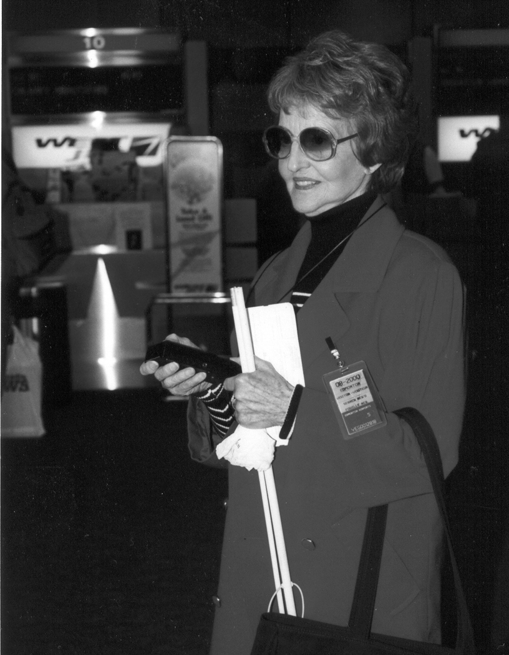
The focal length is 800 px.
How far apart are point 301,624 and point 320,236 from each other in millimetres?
688

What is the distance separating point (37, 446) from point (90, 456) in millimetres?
237

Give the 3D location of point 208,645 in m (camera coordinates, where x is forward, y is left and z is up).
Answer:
(2.67, 0.16, -1.06)

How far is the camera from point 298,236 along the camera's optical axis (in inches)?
62.2

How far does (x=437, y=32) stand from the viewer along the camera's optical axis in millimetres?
2324

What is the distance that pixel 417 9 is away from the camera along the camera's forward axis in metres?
2.17

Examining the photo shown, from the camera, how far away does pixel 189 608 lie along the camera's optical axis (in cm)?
285

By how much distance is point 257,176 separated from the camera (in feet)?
9.43

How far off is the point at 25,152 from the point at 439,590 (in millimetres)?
6896

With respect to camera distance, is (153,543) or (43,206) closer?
(153,543)

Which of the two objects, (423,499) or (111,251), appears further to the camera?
(111,251)

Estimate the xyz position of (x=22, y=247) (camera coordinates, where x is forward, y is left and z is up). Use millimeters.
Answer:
(3975, 1152, 398)

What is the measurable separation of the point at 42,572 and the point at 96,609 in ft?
0.75

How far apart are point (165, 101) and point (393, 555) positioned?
663 centimetres

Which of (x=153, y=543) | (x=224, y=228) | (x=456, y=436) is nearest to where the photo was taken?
(x=456, y=436)

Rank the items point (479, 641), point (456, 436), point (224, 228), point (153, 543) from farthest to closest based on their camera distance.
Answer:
point (224, 228) → point (153, 543) → point (479, 641) → point (456, 436)

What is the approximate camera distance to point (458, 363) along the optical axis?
4.24ft

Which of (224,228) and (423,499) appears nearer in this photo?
(423,499)

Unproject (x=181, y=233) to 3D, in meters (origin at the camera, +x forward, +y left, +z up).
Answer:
(5.54, 0.51, 0.65)

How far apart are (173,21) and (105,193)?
14.5 ft

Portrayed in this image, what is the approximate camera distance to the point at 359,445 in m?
1.27

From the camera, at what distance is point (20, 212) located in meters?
3.61

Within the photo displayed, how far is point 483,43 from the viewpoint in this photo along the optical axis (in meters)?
2.32
